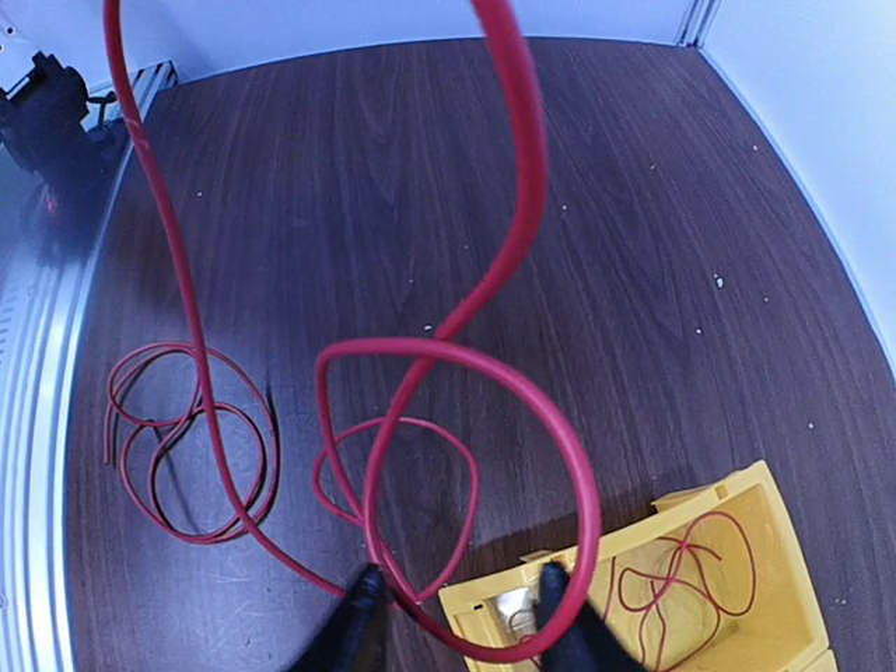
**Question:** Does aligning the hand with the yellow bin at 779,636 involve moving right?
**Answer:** yep

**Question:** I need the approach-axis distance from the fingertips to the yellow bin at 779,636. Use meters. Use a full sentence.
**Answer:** Moving straight along its axis, the tool tip reaches the level of the yellow bin at 779,636 after 0.039 meters.

